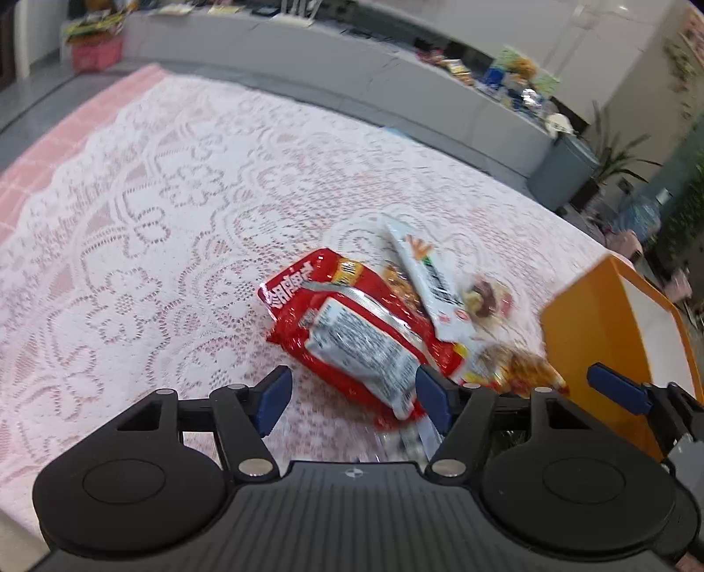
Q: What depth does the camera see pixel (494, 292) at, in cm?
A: 29.0
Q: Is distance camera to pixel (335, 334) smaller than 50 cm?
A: Yep.
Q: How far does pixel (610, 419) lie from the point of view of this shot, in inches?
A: 7.9
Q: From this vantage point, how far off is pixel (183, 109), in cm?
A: 36.4
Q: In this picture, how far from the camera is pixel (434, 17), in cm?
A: 120.6
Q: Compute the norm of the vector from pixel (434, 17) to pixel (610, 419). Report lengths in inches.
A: 71.9
